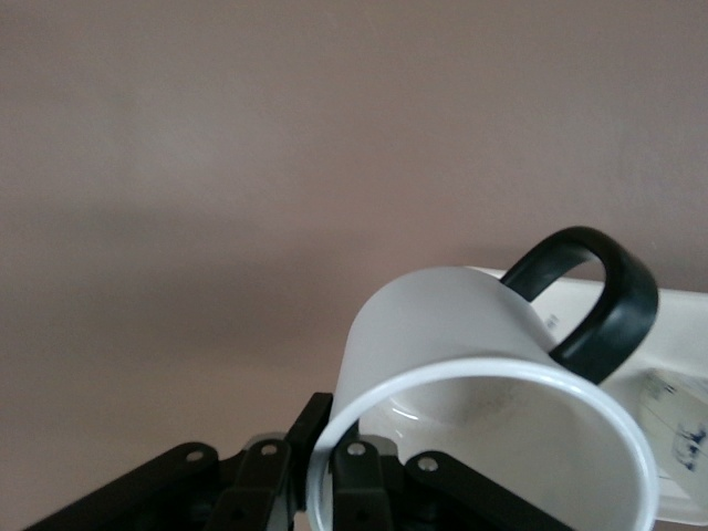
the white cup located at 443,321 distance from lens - 4.9 inches
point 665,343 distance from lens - 14.8 inches
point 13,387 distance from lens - 17.7 inches
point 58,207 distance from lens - 16.1 inches
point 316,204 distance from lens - 15.3 inches
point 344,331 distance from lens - 16.0 inches
